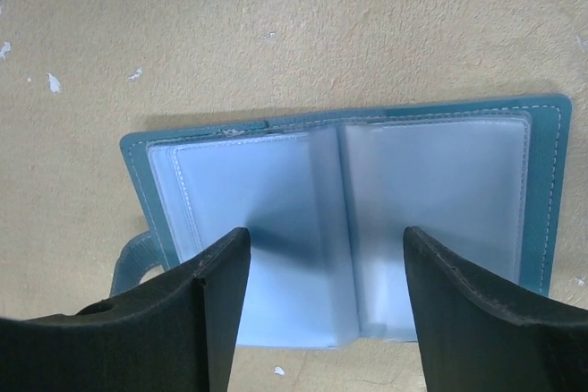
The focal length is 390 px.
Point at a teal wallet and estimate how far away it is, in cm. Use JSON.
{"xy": [327, 179], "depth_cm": 14.5}
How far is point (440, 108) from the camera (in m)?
0.13
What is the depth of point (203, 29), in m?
0.14
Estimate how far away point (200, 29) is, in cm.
13.6
